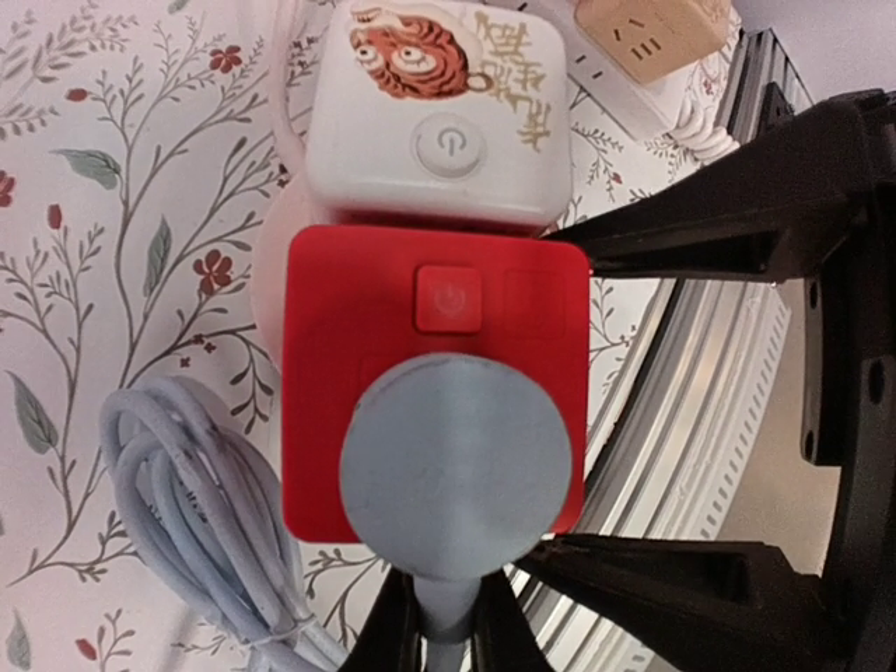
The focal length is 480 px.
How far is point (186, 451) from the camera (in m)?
0.118
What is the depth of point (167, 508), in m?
0.125
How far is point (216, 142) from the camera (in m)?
0.157
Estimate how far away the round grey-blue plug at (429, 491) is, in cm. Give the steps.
Real span ≈ 3.5 cm
Opposite edges: (376, 553), (529, 378)
Span in the image = √((529 - 376)² + (553 - 378)²) = 232 px
Distance from the camera = focal length · real span / span in the image = 480 · 3.5 / 232 = 7.2 cm
